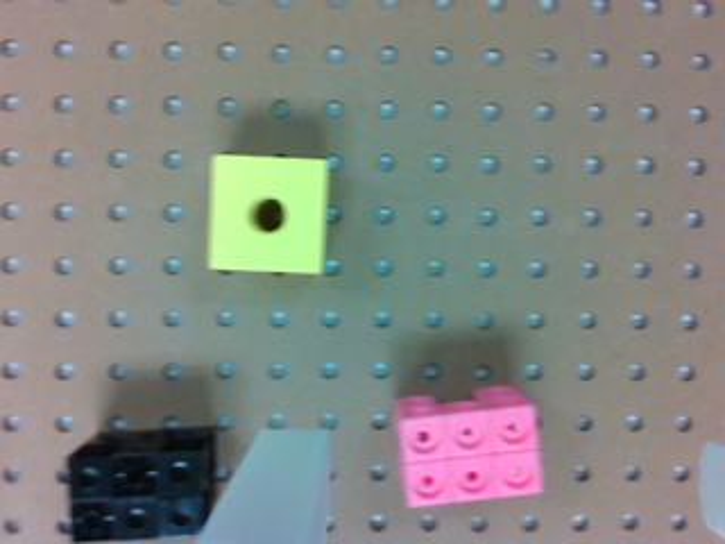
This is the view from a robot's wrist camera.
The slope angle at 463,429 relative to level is 4 degrees.
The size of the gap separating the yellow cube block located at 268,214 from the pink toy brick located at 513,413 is 9 centimeters.
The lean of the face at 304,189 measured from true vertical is 89 degrees.
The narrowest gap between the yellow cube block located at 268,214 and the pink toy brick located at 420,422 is 7 centimeters.
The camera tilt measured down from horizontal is 86 degrees.
